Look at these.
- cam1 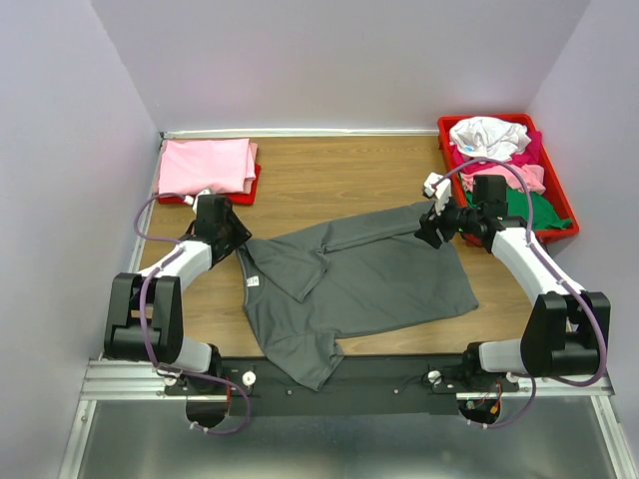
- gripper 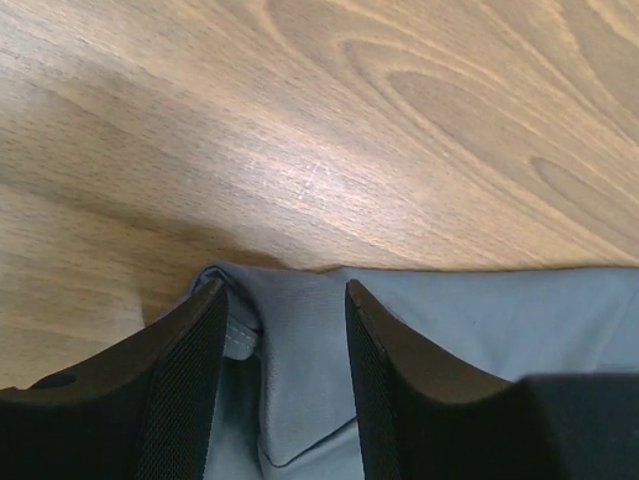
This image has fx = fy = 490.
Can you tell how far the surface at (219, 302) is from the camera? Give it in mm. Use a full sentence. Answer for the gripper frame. The photo places the surface at (219, 302) at a depth of 131 mm.
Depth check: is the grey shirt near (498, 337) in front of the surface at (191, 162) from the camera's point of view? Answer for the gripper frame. No
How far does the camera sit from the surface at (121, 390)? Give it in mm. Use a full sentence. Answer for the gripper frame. Measured from the camera, the surface at (121, 390) is 69 mm away.
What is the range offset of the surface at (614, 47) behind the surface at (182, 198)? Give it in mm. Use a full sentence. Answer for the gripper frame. Behind the surface at (182, 198), at a greater camera distance, sits the surface at (614, 47), by 84 mm.
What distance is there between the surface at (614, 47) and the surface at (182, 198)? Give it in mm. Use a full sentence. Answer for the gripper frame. distance from the surface at (614, 47) to the surface at (182, 198) is roughly 234 mm
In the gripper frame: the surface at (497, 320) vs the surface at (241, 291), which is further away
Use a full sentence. Measured from the camera, the farther of the surface at (497, 320) and the surface at (241, 291) is the surface at (497, 320).
